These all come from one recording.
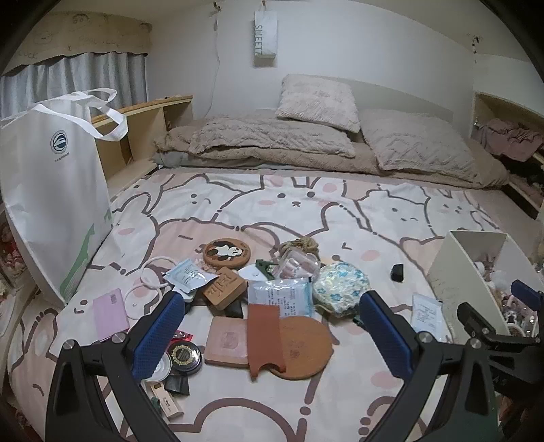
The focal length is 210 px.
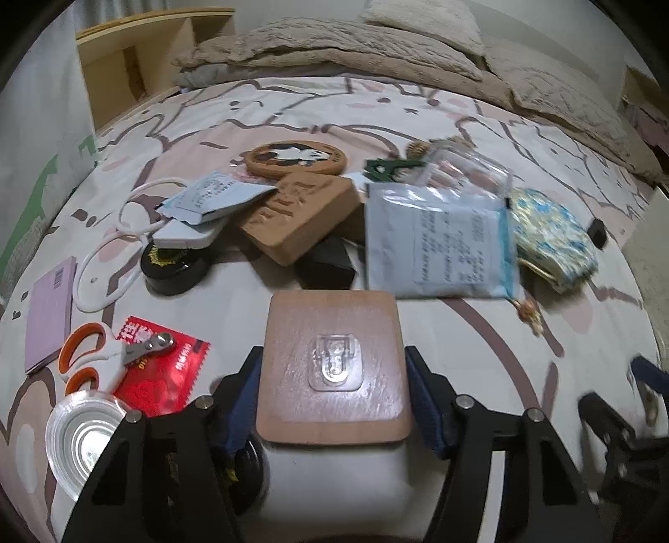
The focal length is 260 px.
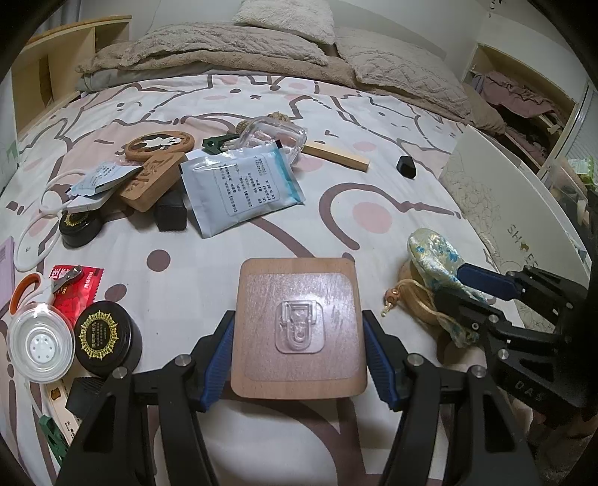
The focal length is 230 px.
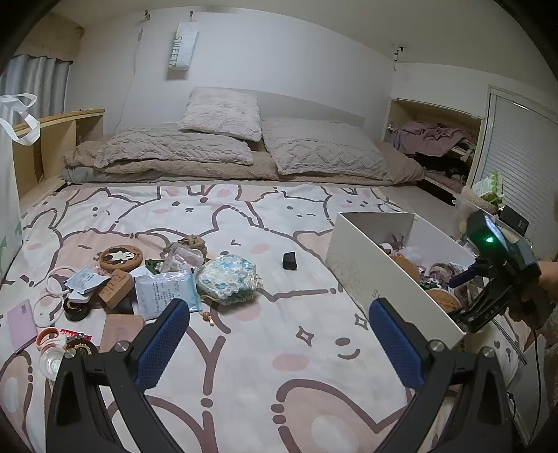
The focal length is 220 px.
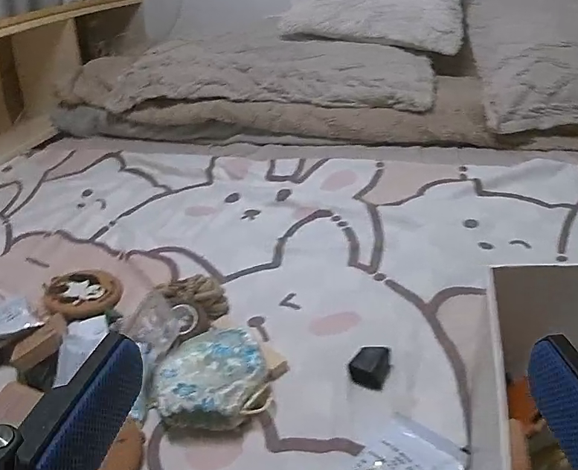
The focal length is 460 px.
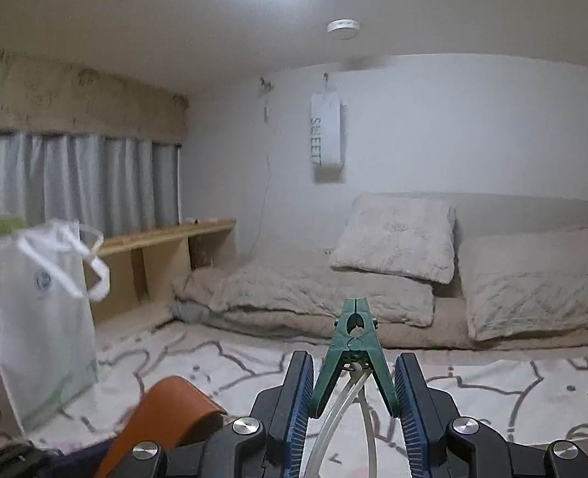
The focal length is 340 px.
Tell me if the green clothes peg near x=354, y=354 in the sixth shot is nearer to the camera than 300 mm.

yep

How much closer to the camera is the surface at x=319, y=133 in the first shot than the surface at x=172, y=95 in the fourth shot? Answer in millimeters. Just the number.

141

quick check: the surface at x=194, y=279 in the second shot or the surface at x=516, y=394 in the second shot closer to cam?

surface at x=516, y=394 in the second shot

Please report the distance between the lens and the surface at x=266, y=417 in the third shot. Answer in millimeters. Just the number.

105

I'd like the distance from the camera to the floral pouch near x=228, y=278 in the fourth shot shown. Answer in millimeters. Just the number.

331

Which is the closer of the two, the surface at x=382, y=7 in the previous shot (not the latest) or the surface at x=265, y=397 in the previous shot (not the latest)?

surface at x=265, y=397 in the previous shot (not the latest)

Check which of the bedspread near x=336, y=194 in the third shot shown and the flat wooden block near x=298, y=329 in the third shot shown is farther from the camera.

bedspread

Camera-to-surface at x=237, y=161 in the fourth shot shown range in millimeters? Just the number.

832

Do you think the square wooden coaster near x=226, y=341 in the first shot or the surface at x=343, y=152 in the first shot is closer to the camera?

square wooden coaster near x=226, y=341 in the first shot

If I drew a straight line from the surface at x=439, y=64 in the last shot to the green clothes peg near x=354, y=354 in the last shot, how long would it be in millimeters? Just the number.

1349

